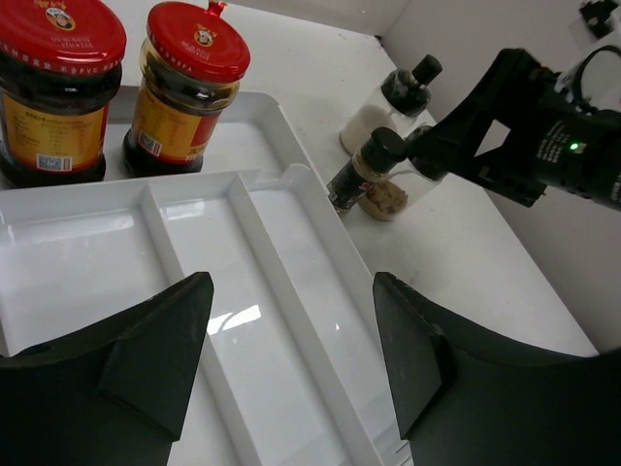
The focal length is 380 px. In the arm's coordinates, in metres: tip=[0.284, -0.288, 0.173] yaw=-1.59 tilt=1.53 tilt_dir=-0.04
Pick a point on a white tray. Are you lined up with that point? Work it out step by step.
White tray: pixel (310, 282)
Going straight down, the gripper lands at: (185, 381)
Error right in the picture ~ 0.098 m
Error up in the picture ~ 0.104 m
Picture right, in the arm's axes = (cos(yaw), sin(yaw)) = (cos(-1.59), sin(-1.59)) = (-0.019, -1.000)
Picture up, in the arm's axes = (-sin(yaw), cos(yaw)) = (1.000, -0.019)
Move = error right * picture right + error up * picture up = 0.098 * (-0.019, -1.000) + 0.104 * (1.000, -0.019) = (0.102, -0.100) m
New position = tip + move = (0.284, -0.288) + (0.102, -0.100) = (0.386, -0.388) m
Distance to move = sqrt(0.102**2 + (-0.100)**2) = 0.143 m
Lined up (within 0.02 m)? 0.143 >= 0.02, so no
